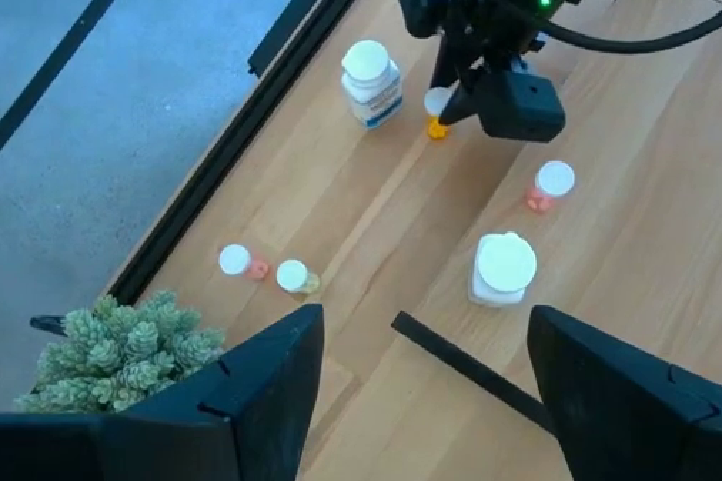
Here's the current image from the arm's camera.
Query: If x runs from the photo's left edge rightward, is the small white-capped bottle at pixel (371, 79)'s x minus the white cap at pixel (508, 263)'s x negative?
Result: yes
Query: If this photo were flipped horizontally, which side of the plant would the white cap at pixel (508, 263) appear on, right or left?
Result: left
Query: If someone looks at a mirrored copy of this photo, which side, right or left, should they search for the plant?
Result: right
